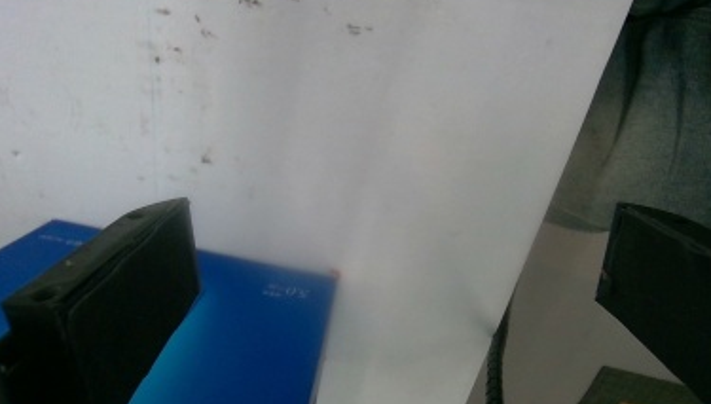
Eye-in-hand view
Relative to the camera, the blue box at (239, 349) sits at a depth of 26.2 centimetres.
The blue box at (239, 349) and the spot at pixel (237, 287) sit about 5.9 centimetres from each other.
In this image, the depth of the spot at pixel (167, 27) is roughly 27.1 centimetres.
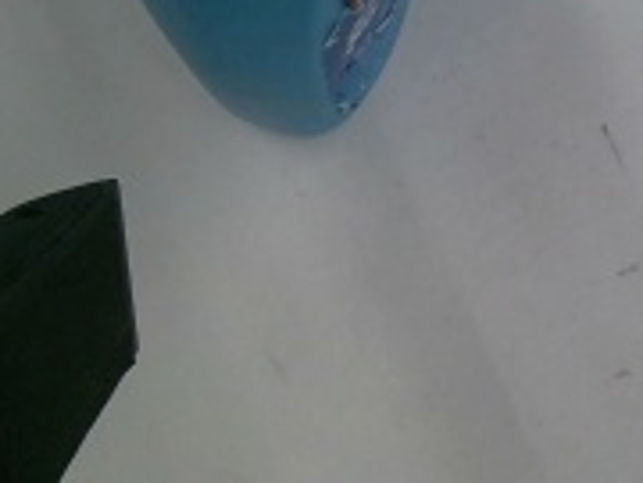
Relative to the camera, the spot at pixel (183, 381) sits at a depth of 24.4 centimetres.
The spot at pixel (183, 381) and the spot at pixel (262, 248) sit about 4.6 centimetres from each other.
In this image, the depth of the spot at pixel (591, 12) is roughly 23.8 centimetres.
